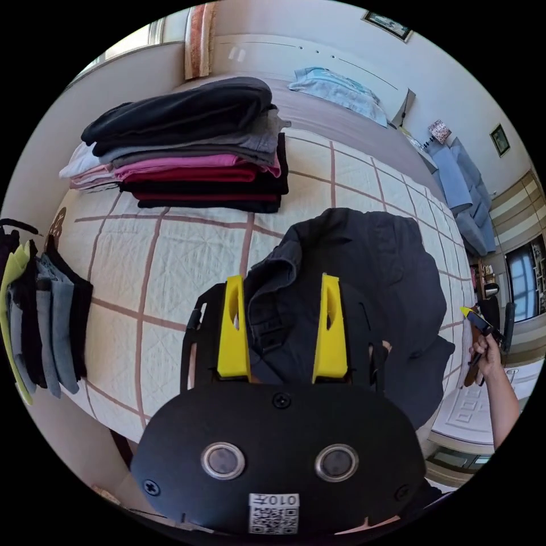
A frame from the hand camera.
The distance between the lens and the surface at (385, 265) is 27.0 cm.
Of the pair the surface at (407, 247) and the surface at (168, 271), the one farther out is the surface at (407, 247).
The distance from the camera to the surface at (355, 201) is 32.0 cm.
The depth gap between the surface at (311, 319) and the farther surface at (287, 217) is 5.3 cm.
